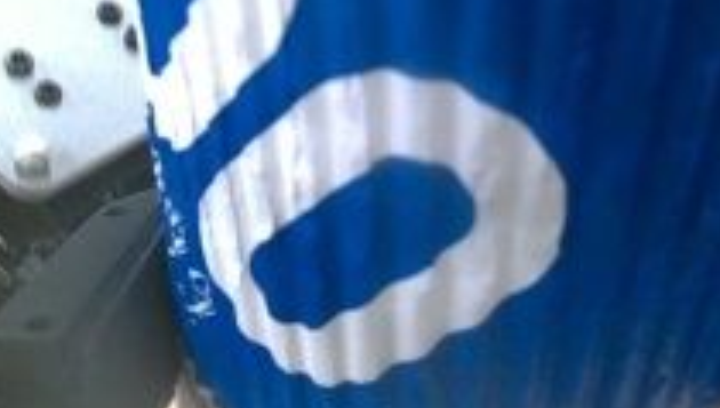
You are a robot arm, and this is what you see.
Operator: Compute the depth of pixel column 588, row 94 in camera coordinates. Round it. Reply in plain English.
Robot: 5 centimetres, roughly.
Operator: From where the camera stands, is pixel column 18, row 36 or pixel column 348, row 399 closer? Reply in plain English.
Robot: Pixel column 348, row 399, by the look of it.
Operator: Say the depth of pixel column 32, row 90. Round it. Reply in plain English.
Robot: That's 15 centimetres.
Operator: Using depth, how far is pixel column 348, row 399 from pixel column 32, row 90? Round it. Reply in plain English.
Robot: Approximately 11 centimetres.
